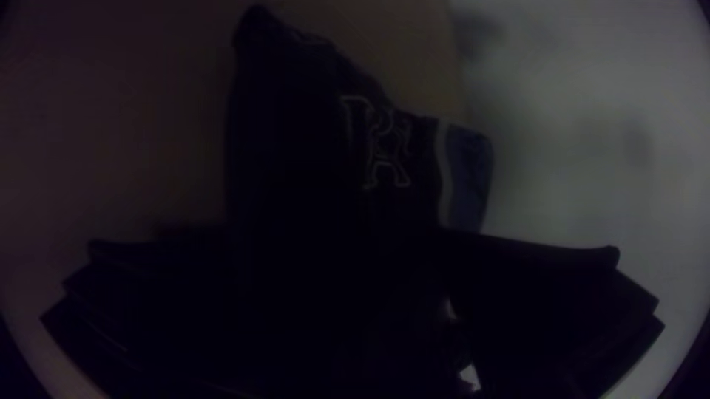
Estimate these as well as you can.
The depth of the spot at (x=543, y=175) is 42.7cm.
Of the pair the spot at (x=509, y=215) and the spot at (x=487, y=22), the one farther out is the spot at (x=509, y=215).
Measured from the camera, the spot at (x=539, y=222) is 42.6cm away.
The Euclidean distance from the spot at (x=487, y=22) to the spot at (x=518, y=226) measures 40.1cm.
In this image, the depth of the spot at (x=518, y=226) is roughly 44.7cm.
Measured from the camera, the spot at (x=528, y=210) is 43.8cm away.
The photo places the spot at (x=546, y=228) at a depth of 41.6cm.
